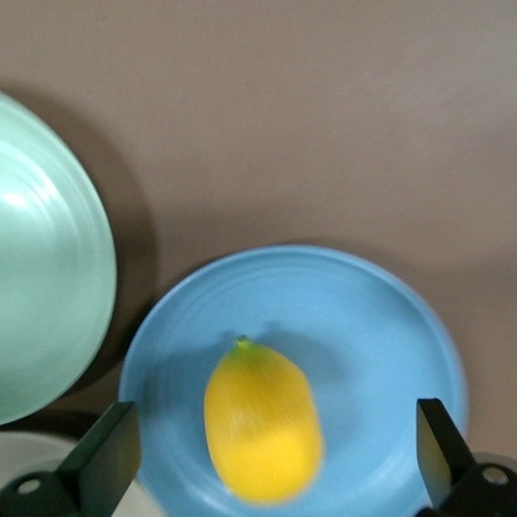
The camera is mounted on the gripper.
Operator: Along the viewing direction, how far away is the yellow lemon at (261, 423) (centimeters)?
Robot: ~23.5 centimeters
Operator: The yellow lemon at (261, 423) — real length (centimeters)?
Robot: ~8.6 centimeters
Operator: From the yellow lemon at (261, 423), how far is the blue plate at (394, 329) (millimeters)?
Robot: ~97 millimeters
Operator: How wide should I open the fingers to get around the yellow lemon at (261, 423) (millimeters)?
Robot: ~59 millimeters
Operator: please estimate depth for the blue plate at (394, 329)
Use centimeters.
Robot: ~28.4 centimeters
